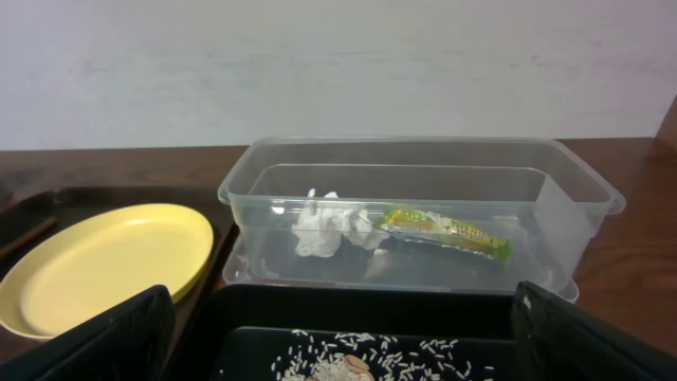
How far ahead, along the approach direction, is the white tissue near (323, 223) from the gripper fingers?
6.9 inches.
Which way, and how far, should the hand shift sideways to be centered on the white tissue near (323, 223)?
0.4 inches to the left.
